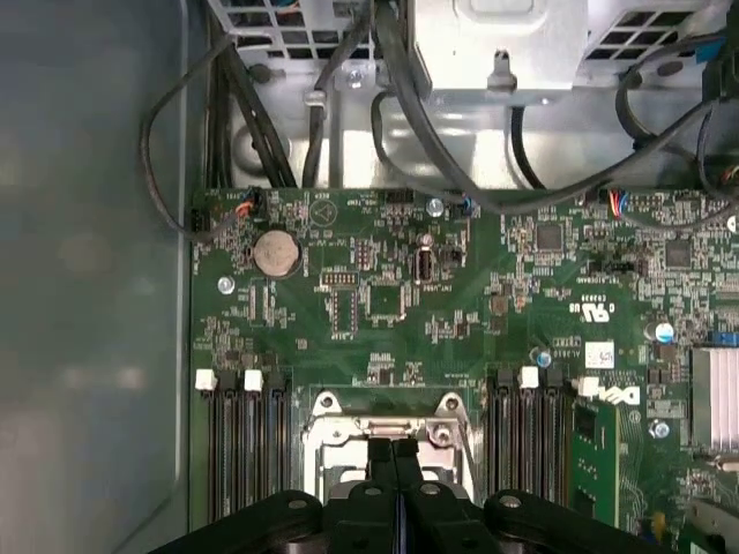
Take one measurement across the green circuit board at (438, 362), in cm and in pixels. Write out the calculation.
Real size ~ 22.5 cm
Edges: (192, 354), (690, 372)
Size in the image = sqrt((690 - 192)**2 + (372 - 354)**2) = 498 px
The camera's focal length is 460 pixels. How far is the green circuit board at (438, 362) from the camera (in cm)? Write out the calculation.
Depth = focal length * real size / size in the image = 460 * 22.5 / 498 = 20.8 cm
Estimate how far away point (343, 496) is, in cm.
11.1
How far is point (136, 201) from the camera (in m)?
0.165
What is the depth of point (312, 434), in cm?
20.3
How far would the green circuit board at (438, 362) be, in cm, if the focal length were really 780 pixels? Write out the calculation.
Depth = focal length * real size / size in the image = 780 * 22.5 / 498 = 35.2 cm
